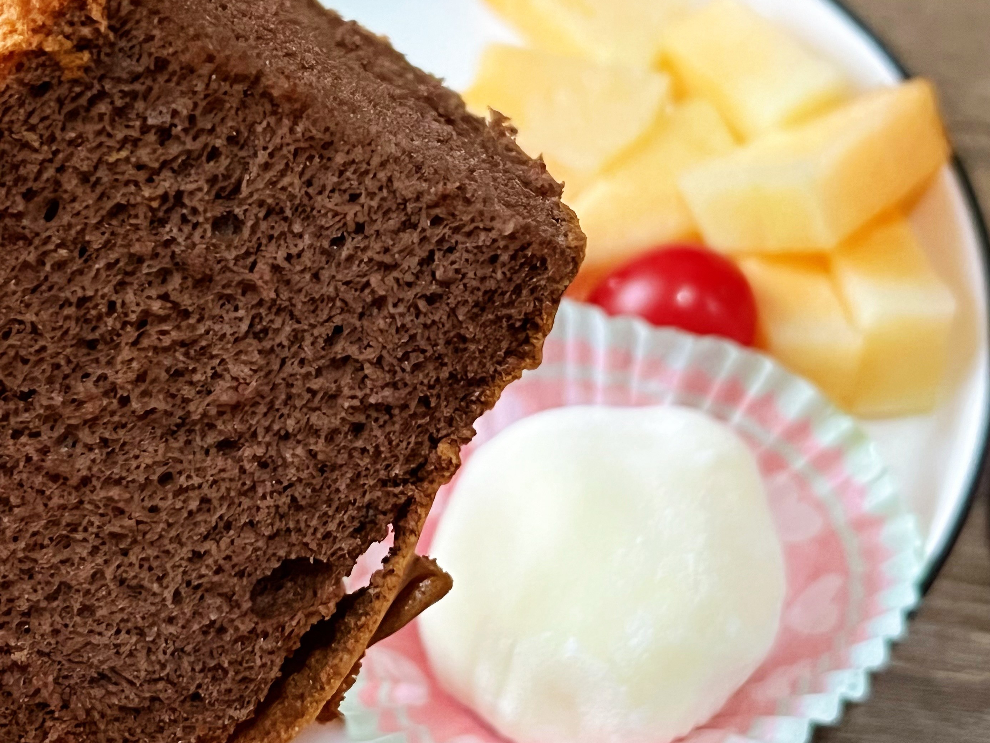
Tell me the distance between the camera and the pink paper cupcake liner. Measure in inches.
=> 9.2 in
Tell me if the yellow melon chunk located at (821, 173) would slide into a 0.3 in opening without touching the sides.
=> nope
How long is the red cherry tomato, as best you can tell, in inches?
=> 1.0 in
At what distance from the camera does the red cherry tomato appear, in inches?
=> 10.1 in
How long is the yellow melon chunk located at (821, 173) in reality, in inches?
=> 1.7 in
